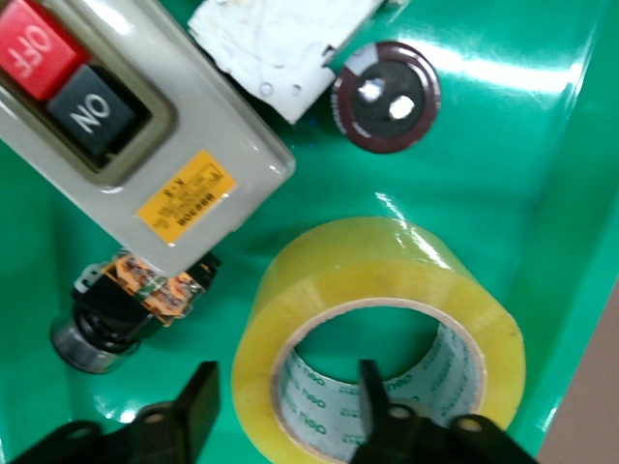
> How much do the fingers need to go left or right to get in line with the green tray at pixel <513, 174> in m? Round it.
right: 0.10 m
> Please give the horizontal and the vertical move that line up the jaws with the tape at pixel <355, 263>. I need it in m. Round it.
right: 0.02 m and up: 0.06 m
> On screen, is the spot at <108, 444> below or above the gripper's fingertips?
below
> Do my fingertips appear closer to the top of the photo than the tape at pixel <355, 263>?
no
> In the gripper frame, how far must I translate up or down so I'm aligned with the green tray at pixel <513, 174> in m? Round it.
up: 0.09 m
